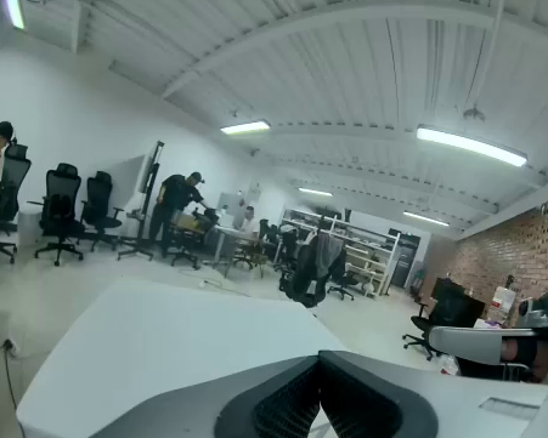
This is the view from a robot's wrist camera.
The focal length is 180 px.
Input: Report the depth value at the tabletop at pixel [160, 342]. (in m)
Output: 0.36 m
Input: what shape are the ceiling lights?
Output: long, thin strips
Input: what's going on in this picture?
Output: it's a wide-angle view of a bright office or workshop with a white table up close, black office chairs around the room and a few people in the background.
